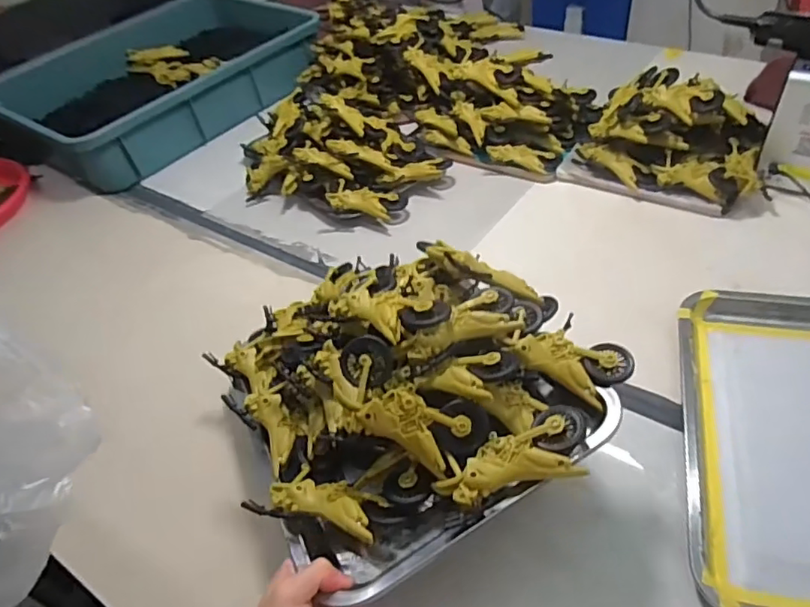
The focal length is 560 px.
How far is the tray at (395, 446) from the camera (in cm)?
46.9
